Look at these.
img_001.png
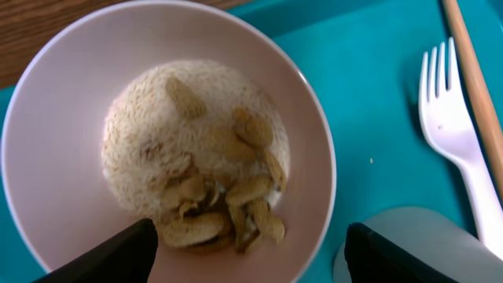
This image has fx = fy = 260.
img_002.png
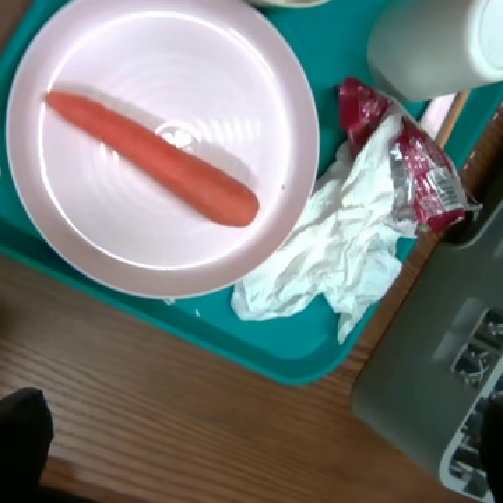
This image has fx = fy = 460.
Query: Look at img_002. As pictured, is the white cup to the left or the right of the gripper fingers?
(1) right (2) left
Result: 1
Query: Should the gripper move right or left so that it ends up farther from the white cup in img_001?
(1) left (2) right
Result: 1
